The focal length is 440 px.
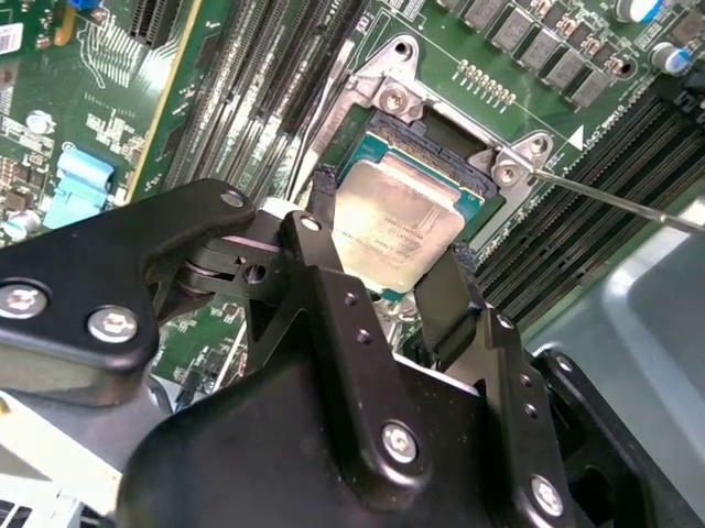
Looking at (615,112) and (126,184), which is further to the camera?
(126,184)

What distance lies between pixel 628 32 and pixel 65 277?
0.511 feet

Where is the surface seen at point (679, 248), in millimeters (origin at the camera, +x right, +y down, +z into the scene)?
(122, -5, 161)

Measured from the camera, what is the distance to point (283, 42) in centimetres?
13.0

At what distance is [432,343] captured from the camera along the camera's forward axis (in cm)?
13.4

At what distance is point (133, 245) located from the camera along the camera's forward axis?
0.076 m

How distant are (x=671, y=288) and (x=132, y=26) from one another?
0.644ft

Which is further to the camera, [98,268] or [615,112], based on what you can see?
[615,112]

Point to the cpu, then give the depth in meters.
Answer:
(402, 209), 0.141 meters

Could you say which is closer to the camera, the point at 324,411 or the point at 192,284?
the point at 324,411

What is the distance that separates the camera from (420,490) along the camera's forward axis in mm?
59

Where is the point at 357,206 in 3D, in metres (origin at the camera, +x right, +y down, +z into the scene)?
(0.002, -0.018, 0.141)

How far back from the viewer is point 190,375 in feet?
0.720

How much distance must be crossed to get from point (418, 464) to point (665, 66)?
0.447ft

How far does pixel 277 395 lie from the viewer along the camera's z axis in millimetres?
66

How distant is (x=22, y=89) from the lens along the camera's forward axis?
14.2 cm

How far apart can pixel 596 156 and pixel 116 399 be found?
0.155 meters

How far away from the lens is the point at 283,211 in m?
0.121
